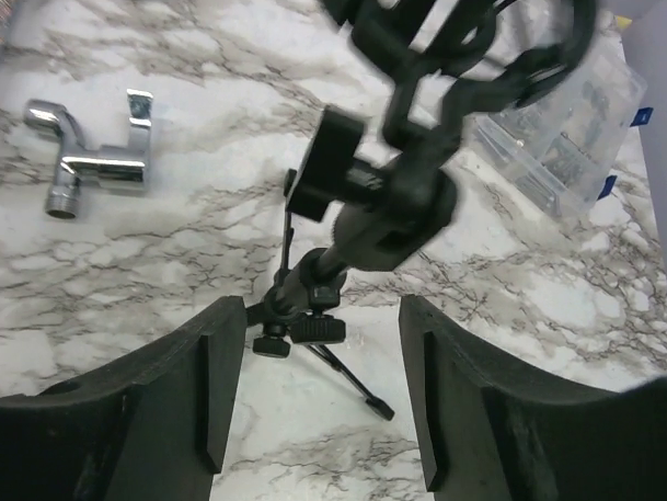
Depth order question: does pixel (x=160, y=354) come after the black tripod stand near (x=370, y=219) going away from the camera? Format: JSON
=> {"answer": false}
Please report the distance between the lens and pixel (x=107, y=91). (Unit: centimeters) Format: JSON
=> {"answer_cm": 32.0}
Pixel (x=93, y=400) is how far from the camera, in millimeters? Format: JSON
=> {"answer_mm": 62}
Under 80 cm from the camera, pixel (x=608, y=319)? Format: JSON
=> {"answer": true}
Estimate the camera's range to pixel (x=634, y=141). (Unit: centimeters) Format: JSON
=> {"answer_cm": 49.0}
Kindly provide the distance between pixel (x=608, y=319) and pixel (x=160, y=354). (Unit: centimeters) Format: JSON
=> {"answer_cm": 43.9}
